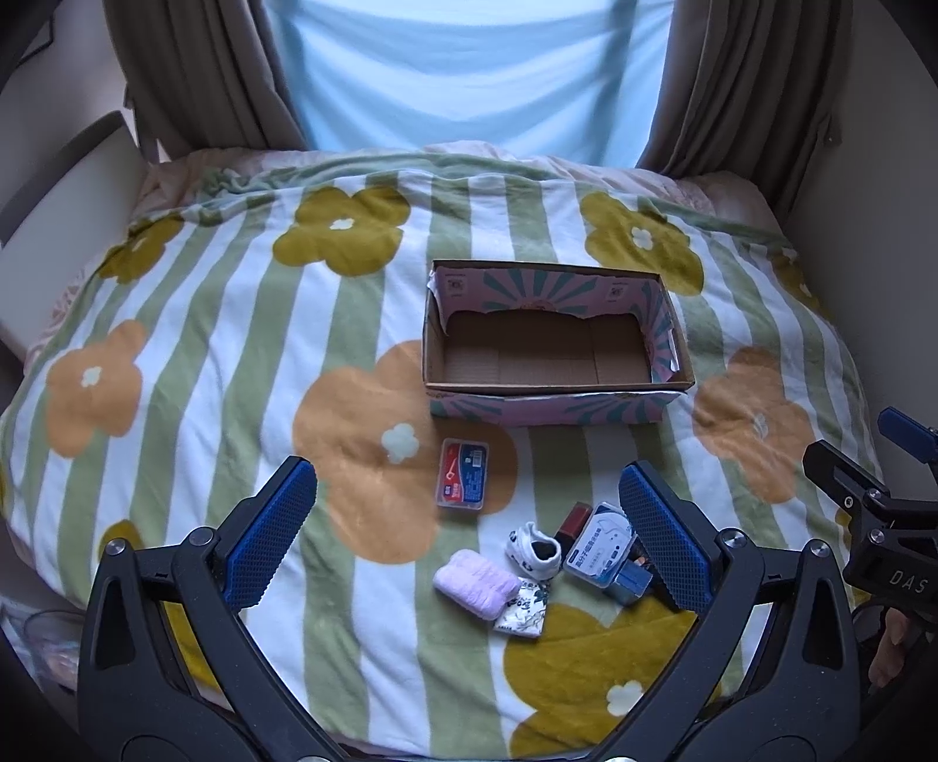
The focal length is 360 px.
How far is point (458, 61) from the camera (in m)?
0.74
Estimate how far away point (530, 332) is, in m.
0.51
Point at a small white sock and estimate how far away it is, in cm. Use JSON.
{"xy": [535, 551], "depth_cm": 32.3}
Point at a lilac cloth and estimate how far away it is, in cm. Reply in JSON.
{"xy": [483, 588], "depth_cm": 28.8}
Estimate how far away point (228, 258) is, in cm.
55.9
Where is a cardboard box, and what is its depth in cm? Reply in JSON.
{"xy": [522, 342], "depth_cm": 50.3}
